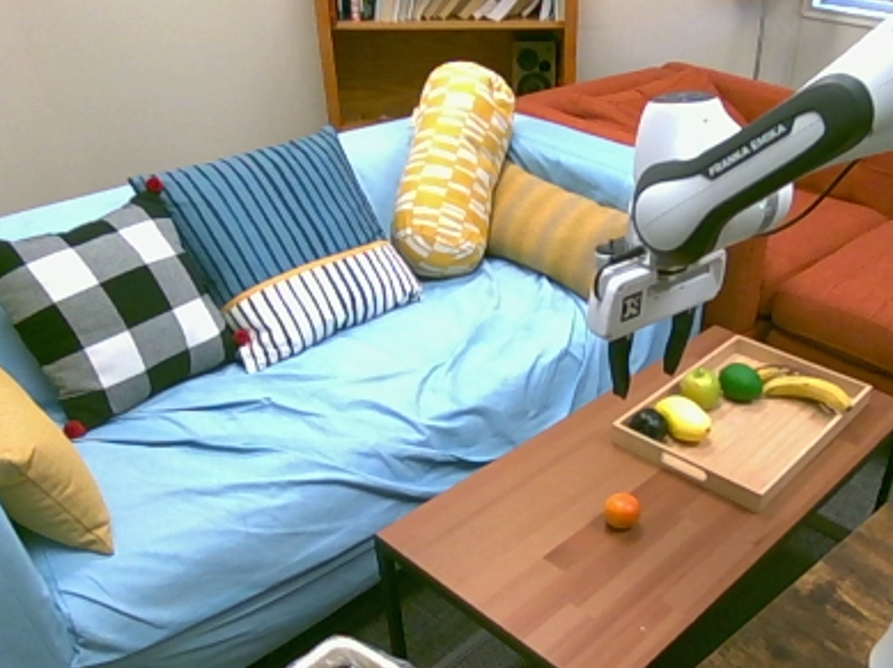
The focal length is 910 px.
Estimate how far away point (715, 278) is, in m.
1.11
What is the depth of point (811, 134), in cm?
74.9
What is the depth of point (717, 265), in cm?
109.2
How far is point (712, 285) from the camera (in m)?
1.11
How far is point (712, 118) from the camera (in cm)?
91.8
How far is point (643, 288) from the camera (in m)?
1.03
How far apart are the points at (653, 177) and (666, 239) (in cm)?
5.9
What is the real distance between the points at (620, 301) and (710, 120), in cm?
20.9
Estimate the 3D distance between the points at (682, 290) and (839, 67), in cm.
36.9
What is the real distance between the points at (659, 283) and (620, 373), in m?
0.12
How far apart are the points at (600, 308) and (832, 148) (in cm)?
33.0
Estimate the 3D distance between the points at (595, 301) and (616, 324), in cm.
3.5
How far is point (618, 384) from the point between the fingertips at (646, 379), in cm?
5.0
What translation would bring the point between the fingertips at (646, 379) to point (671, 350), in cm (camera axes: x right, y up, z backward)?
3.2, 3.8, -0.5
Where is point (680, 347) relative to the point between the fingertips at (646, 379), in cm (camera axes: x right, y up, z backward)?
4.3, 4.0, 0.2
